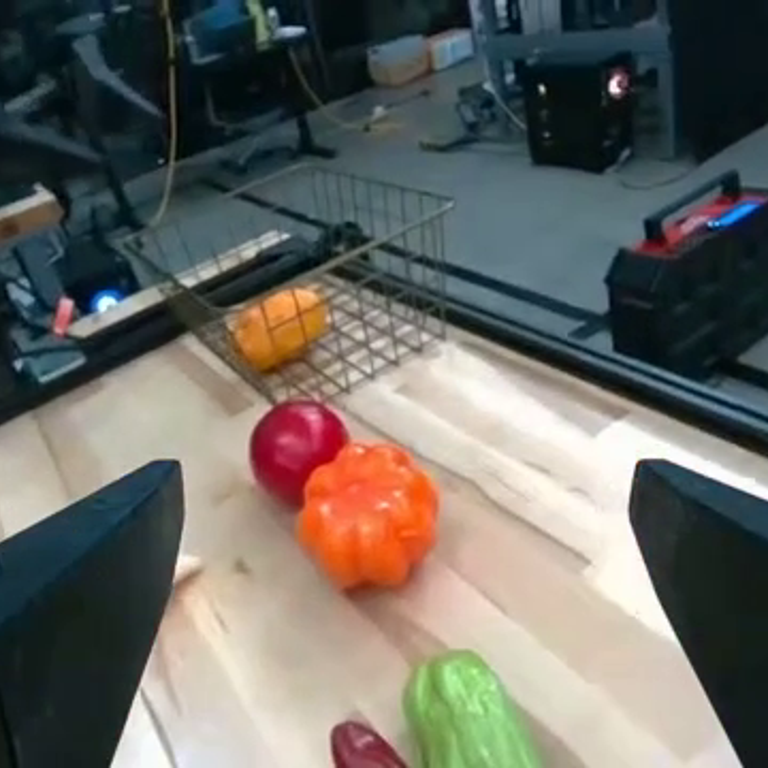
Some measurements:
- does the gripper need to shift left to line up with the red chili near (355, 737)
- Yes
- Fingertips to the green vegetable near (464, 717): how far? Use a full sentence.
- The distance from the fingertips to the green vegetable near (464, 717) is 20 cm.
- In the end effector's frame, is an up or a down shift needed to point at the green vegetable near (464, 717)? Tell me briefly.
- Go down.
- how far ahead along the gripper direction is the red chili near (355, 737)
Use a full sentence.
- The gripper's remaining advance to be level with the red chili near (355, 737) is 12 cm.
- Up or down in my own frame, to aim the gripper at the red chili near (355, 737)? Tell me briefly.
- You'd move down.
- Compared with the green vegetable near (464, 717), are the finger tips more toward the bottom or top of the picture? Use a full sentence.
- The finger tips are nearer the top of the picture than the green vegetable near (464, 717).
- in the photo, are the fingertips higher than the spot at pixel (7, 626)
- Yes.
